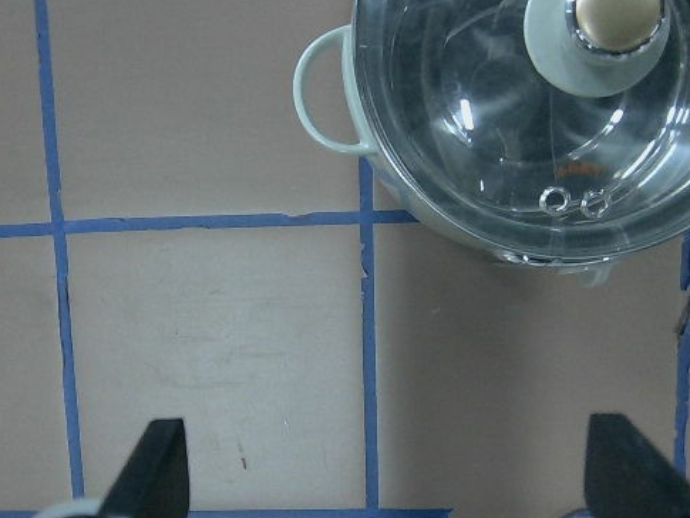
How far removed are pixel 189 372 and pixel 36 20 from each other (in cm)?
29.1

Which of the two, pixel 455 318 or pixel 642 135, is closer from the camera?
pixel 642 135

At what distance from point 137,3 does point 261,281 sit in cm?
22.8

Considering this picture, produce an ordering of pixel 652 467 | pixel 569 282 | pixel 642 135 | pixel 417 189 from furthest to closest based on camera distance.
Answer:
pixel 569 282 → pixel 642 135 → pixel 417 189 → pixel 652 467

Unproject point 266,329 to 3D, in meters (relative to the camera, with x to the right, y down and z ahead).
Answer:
(-0.060, 0.054, 0.505)

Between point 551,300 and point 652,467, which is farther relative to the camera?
point 551,300

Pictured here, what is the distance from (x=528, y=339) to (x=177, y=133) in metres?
0.309

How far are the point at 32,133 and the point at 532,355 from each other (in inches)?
16.43

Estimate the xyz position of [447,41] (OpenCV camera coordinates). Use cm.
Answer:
(5.6, -11.9, 36.7)

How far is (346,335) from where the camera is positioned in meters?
0.504

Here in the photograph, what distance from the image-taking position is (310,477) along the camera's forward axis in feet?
1.658

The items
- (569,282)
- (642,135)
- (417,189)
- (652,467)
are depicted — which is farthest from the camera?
(569,282)

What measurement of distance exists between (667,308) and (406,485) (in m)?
0.239

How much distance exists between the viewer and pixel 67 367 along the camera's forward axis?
0.508 m

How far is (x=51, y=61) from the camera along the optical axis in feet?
1.638

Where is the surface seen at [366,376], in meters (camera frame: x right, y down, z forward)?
(0.016, 0.090, 0.504)

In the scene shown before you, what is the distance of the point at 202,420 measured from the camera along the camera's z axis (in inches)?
19.93

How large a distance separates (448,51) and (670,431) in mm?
336

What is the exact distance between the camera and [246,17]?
19.57 inches

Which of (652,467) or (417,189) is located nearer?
(652,467)

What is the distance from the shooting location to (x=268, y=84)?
49.8cm

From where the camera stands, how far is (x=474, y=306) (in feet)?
1.648

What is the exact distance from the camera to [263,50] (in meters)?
0.498
